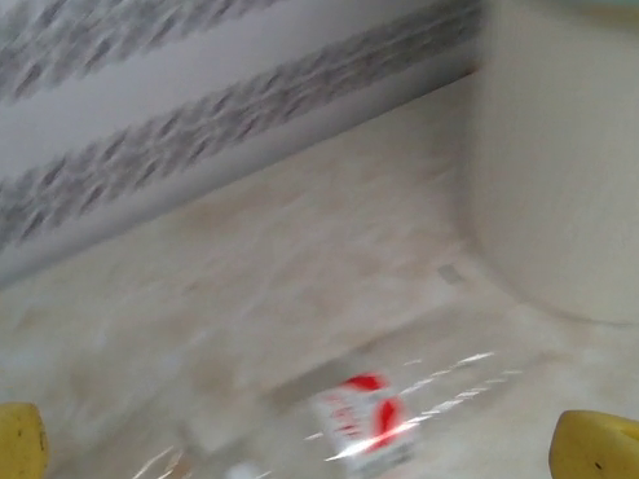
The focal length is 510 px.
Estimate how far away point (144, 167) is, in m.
0.52
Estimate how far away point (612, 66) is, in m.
0.27
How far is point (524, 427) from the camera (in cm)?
37.1
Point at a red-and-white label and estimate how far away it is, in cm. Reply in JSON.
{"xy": [370, 430], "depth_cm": 31.7}
